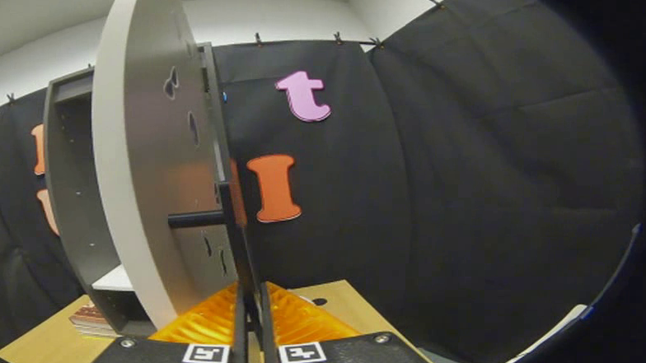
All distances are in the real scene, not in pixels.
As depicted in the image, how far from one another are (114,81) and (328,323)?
138 mm

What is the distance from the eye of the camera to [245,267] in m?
0.12

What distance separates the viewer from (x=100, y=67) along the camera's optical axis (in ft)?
0.22

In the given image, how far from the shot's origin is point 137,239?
7.6 cm

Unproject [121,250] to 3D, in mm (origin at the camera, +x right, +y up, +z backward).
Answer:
(-73, -30, -73)

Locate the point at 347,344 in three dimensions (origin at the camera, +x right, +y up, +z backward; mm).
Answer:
(12, -58, -69)

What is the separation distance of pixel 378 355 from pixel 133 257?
0.314 feet

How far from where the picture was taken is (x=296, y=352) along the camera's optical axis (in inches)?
2.50

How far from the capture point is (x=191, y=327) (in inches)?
3.00

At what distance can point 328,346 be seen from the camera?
0.222 feet

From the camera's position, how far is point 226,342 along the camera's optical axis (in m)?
0.07

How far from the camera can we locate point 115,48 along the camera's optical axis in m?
0.07

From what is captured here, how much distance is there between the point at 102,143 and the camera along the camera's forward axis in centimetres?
6.8

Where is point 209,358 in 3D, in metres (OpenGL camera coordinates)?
(-0.029, -0.062, -0.057)
